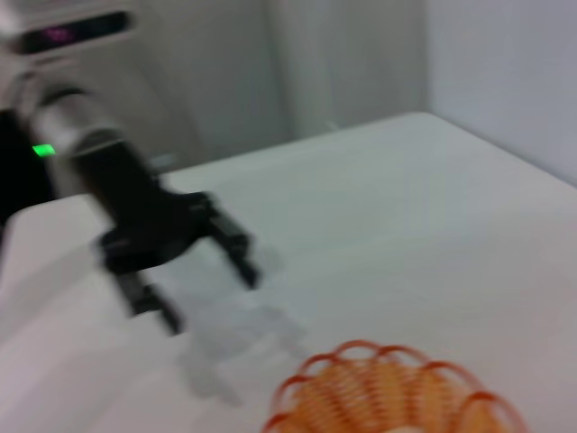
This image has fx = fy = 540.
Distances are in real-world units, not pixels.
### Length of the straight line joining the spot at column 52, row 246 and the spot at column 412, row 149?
46.8 cm.

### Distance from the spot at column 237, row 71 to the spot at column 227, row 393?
126.7 cm.

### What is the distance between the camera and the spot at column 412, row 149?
74.6 cm.

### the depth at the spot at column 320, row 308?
47.7 cm.

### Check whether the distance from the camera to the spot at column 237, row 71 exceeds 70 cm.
Yes.

